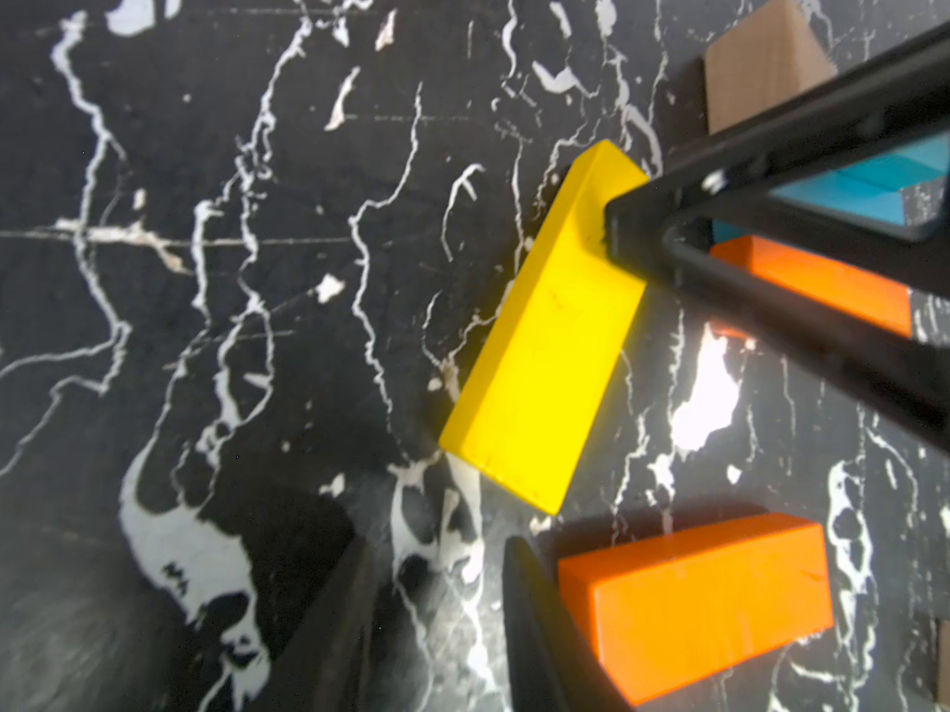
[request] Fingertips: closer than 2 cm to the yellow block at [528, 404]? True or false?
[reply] false
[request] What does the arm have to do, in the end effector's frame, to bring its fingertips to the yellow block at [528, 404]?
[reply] right: 20 mm; up: 26 mm; forward: 18 mm
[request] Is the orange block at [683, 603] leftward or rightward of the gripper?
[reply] right
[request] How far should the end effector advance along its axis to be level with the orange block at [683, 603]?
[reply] about 7 mm
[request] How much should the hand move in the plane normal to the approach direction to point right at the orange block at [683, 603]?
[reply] right: 64 mm; down: 27 mm
